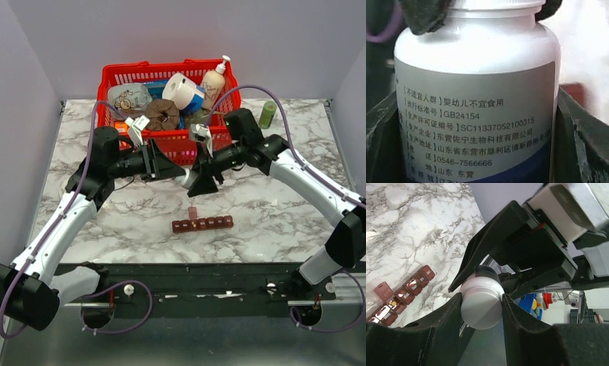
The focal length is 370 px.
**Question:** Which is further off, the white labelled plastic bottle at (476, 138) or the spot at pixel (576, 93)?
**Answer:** the spot at pixel (576, 93)

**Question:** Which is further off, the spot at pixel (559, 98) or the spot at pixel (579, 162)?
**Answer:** the spot at pixel (559, 98)

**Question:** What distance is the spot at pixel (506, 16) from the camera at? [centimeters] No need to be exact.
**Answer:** 9 centimetres

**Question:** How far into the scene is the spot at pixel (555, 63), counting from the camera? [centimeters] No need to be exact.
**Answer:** 10 centimetres

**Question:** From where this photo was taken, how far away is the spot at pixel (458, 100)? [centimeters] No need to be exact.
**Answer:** 9 centimetres

